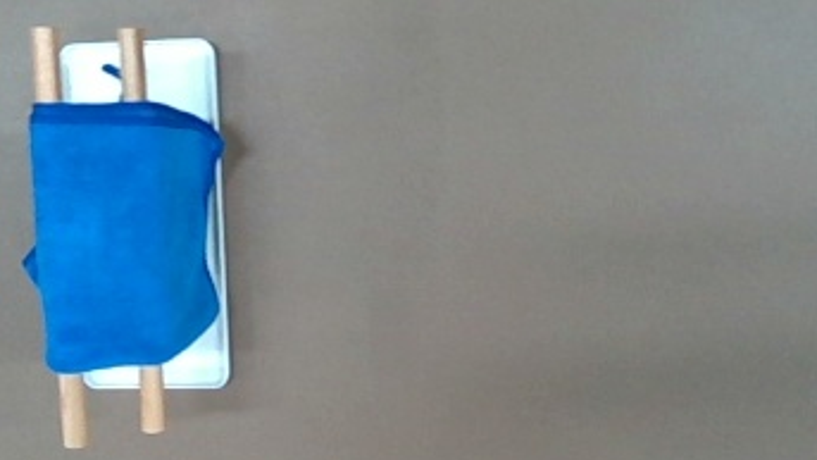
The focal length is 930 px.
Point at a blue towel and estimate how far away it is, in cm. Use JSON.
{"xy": [125, 170], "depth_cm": 52.2}
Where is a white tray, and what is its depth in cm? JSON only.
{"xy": [177, 65], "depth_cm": 61.7}
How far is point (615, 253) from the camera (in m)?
0.626
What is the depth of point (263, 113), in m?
0.628
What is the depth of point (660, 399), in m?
0.641
